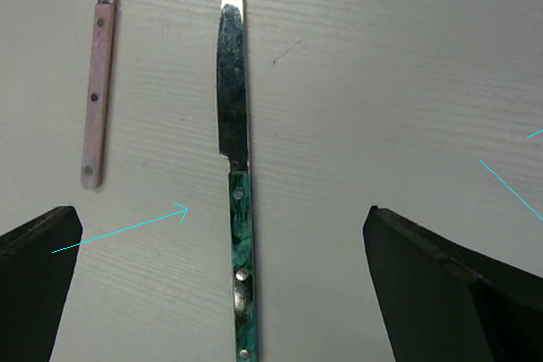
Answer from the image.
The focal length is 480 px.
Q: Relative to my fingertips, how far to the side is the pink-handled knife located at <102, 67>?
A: Left 7.2 cm
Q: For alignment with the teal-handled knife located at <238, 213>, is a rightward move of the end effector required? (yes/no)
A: Yes
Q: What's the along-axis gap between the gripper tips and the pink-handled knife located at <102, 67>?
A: 14.9 cm
